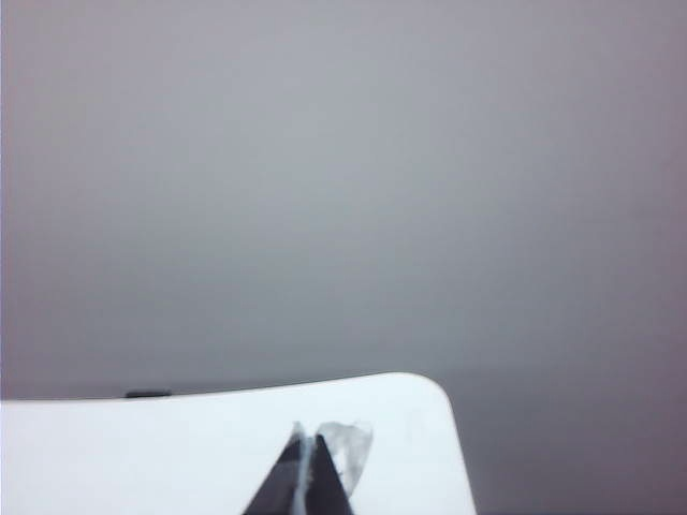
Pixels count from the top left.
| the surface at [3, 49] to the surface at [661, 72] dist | 0.935 metres. |
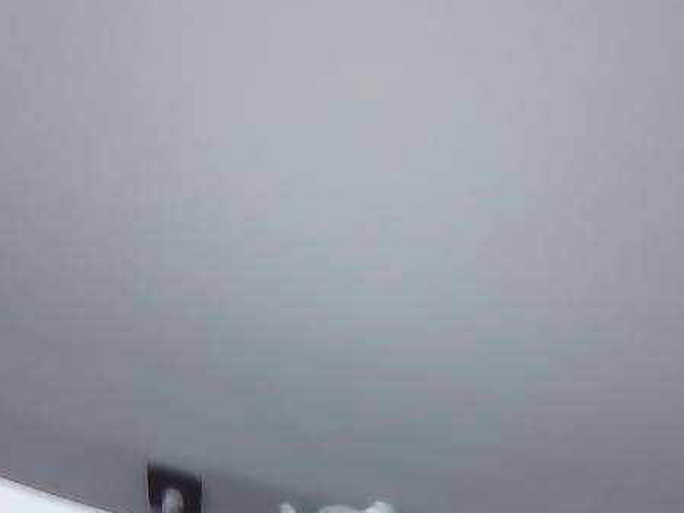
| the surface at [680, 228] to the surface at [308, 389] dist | 0.500 metres. |
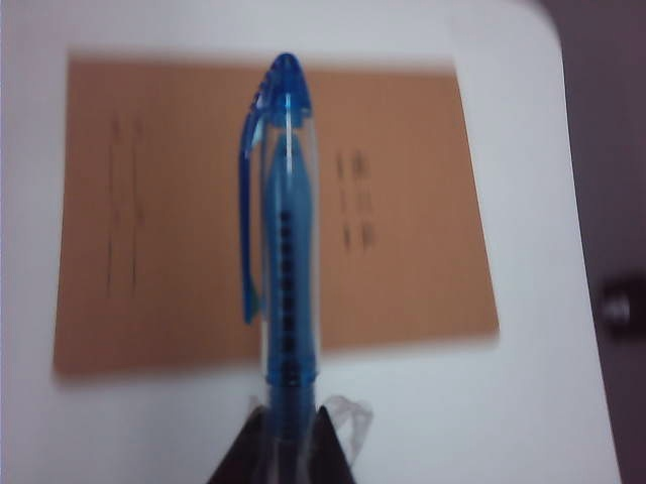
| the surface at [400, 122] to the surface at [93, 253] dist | 0.207 metres. |
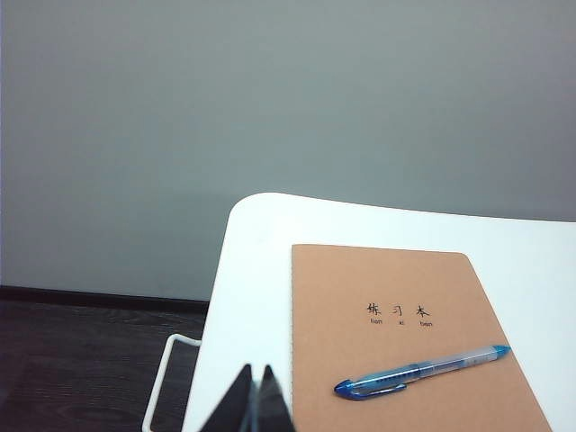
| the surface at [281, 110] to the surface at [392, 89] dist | 0.208 metres. |
